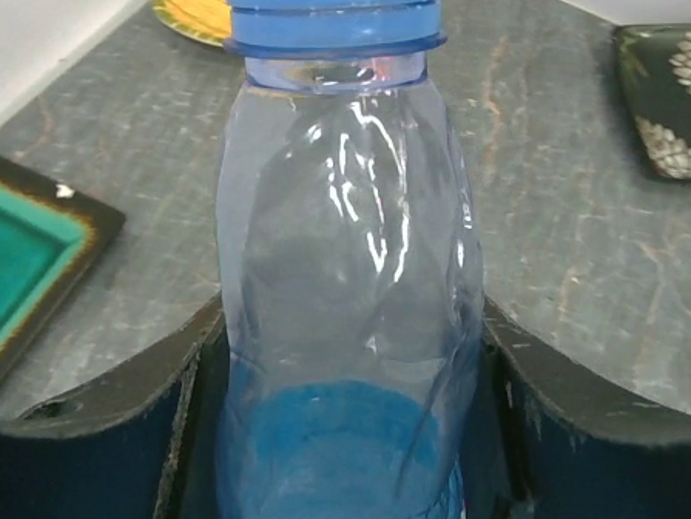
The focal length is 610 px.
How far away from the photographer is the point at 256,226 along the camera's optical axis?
0.088m

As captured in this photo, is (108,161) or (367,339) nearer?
(367,339)

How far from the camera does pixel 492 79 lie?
0.609 metres

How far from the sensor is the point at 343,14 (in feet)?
0.248

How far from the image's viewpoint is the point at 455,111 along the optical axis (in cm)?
59.3

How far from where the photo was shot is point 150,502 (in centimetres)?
7.1

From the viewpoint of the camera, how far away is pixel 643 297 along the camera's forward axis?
1.651ft

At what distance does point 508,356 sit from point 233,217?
0.048 metres

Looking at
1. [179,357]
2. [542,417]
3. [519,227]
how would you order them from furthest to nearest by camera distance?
[519,227]
[179,357]
[542,417]

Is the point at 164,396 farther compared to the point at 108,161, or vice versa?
the point at 108,161

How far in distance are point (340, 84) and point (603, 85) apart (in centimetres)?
60.3

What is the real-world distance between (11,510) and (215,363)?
5.2 centimetres

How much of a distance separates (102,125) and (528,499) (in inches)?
24.07

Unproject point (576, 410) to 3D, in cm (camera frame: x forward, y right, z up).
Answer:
(7.5, 2.8, -1.8)

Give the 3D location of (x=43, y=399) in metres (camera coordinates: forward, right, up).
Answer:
(0.490, -0.239, -0.110)

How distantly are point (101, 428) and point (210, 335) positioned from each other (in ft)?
0.137

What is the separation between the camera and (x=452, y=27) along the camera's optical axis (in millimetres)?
643

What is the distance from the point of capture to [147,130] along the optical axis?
1.963ft

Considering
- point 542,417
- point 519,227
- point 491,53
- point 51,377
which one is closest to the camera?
point 542,417

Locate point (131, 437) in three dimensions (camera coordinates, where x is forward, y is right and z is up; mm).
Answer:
(66, -23, -19)

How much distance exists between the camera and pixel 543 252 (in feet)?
1.722

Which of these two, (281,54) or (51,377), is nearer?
(281,54)

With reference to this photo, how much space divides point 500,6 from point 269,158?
655 millimetres
